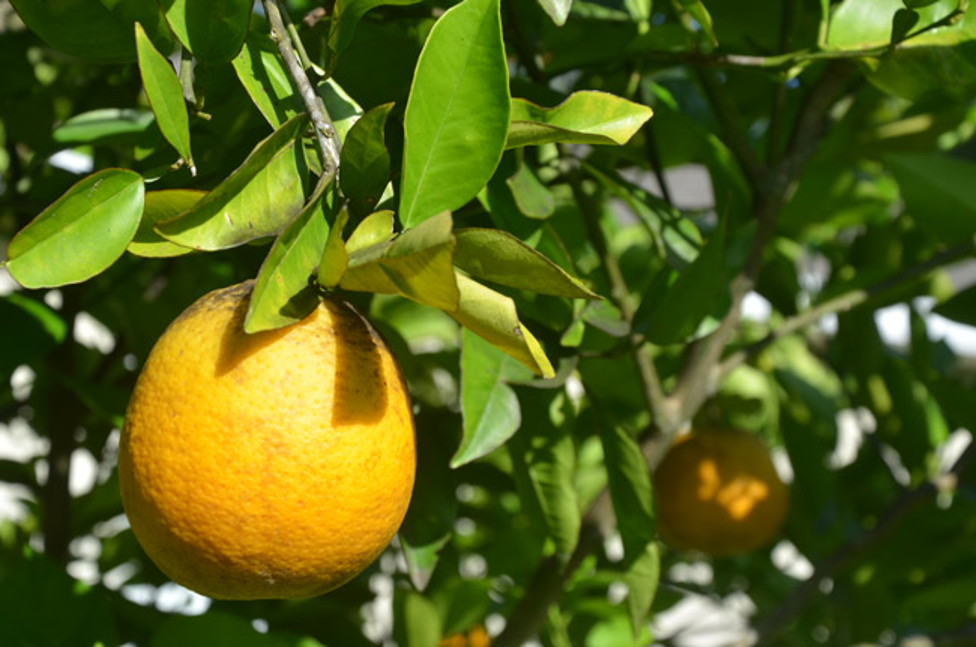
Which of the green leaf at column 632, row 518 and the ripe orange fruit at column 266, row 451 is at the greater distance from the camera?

the green leaf

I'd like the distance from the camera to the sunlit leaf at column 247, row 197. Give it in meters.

about 0.431 m

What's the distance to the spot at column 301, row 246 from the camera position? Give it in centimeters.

about 42.6 cm

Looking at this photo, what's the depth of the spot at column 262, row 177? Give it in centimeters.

about 43.3 cm

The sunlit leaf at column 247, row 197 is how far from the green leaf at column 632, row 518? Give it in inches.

about 8.6 in

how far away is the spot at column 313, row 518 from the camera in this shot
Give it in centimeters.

about 44.0 cm

